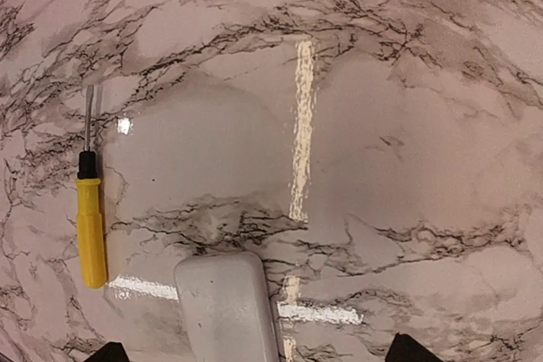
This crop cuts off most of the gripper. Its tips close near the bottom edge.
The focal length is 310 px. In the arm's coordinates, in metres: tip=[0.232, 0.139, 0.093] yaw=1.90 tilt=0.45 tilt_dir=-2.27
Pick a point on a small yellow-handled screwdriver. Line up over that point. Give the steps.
Small yellow-handled screwdriver: at (89, 218)
Going straight down, the gripper lands at: (291, 279)
Gap right in the picture ≈ -0.135 m
Gap up in the picture ≈ 0.035 m
Picture right, in the arm's axes = (cos(yaw), sin(yaw)) = (cos(1.90), sin(1.90)) = (-0.323, 0.946)
Picture up, in the arm's axes = (-sin(yaw), cos(yaw)) = (-0.946, -0.323)
Move = gap right × picture right + gap up × picture up = -0.135 × (-0.323, 0.946) + 0.035 × (-0.946, -0.323) = (0.010, -0.139) m
Target = tip + move = (0.232, 0.139) + (0.010, -0.139) = (0.242, 0.000) m
Distance to move = √(0.010² + (-0.139)²) = 0.139 m
Lined up already (within 0.02 m)? 0.139 ≥ 0.02, so no
